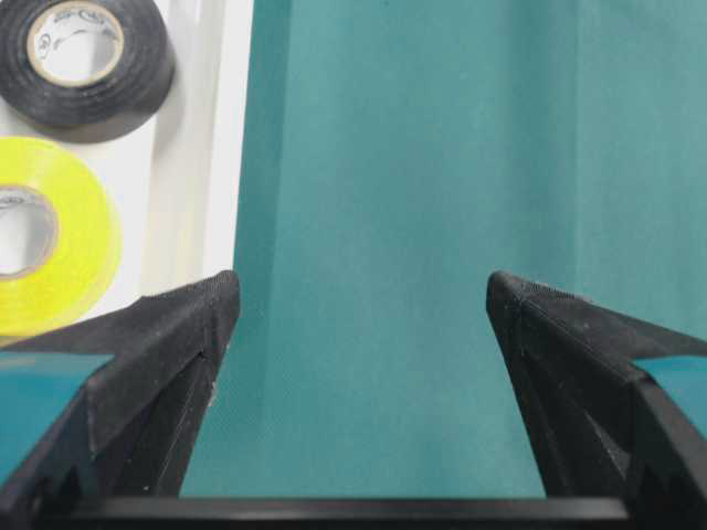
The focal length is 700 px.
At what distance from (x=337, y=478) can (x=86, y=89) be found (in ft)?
0.58

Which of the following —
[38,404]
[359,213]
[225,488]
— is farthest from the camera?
[359,213]

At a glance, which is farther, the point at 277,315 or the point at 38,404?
the point at 277,315

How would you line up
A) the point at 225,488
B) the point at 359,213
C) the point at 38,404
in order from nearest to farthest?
the point at 38,404
the point at 225,488
the point at 359,213

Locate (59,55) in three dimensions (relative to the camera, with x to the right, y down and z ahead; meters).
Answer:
(-0.119, -0.086, 0.294)

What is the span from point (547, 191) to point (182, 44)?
0.548 ft

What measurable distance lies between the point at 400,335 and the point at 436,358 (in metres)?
0.02

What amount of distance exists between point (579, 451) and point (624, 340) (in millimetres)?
28

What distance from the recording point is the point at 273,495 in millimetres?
264

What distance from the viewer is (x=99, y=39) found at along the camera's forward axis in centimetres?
29.8

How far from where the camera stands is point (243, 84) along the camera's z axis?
0.25 meters

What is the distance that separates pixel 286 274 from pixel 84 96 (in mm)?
105

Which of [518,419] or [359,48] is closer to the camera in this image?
[518,419]

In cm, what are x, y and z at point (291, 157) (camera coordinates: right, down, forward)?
(-2.1, -4.3, 29.4)

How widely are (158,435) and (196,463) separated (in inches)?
5.49

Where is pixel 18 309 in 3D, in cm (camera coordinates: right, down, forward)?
(-11.7, 1.8, 25.4)

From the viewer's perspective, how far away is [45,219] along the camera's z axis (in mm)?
274

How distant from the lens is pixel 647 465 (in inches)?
3.41

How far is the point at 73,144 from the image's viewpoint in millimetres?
287

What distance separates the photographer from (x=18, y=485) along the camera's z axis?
0.258 feet

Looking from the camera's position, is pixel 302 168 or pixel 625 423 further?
pixel 302 168

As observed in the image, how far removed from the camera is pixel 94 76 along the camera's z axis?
274 mm

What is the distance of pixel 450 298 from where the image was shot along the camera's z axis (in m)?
0.28
